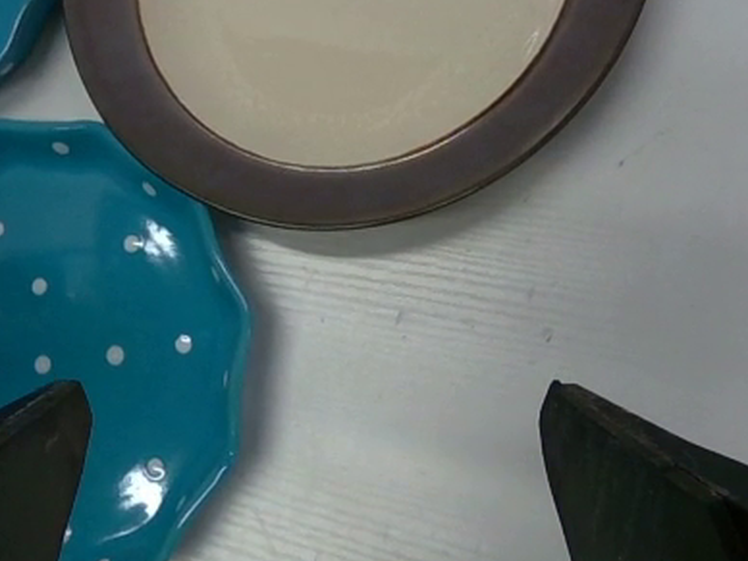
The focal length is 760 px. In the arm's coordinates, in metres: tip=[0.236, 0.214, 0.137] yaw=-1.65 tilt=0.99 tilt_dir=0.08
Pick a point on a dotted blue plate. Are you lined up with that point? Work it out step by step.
Dotted blue plate: at (22, 259)
Spot straight below the gripper: (403, 392)
Offset right in the image ~ -0.159 m
Offset up in the image ~ 0.056 m
Image right, in the arm's axes = (cos(yaw), sin(yaw)) = (cos(-1.65), sin(-1.65)) = (-0.079, -0.997)
Image up, in the arm's axes = (-sin(yaw), cos(yaw)) = (0.997, -0.079)
Move = offset right * image right + offset up * image up = -0.159 * (-0.079, -0.997) + 0.056 * (0.997, -0.079) = (0.068, 0.154) m
New position = tip + move = (0.236, 0.214) + (0.068, 0.154) = (0.304, 0.368) m
Distance to move = sqrt(0.068**2 + 0.154**2) = 0.168 m
Lined up (within 0.02 m)? 0.168 >= 0.02, so no
